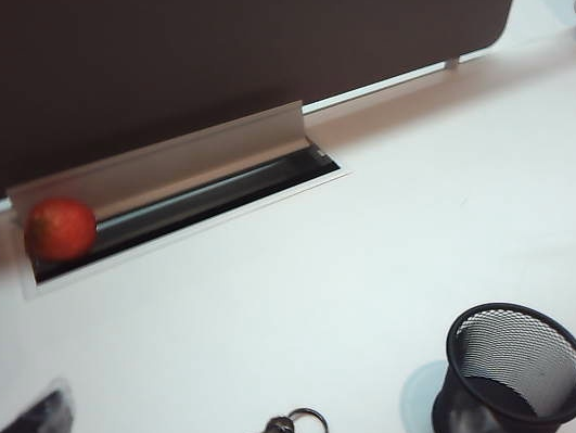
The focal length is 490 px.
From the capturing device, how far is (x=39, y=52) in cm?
51.1

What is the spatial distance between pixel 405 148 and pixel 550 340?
0.379m

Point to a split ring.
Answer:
[324, 425]

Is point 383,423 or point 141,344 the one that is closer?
point 383,423

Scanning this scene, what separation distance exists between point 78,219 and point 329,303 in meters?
0.280

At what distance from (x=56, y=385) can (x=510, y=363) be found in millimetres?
377

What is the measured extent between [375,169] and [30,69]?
40.8 cm

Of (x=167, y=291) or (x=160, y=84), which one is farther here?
(x=160, y=84)

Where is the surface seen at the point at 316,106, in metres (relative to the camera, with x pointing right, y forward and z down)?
(0.044, 0.766, -0.171)

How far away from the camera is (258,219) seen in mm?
578

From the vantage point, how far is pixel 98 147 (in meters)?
0.605

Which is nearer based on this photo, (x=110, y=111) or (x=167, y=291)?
(x=167, y=291)

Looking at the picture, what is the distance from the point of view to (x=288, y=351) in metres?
0.444

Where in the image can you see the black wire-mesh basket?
(516, 379)

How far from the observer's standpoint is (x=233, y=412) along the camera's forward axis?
1.327 feet

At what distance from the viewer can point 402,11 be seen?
699 millimetres

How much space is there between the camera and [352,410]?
40.0 centimetres

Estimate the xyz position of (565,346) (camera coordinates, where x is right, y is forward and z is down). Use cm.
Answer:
(18.8, 32.9, 8.8)

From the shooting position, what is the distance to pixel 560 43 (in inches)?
35.37
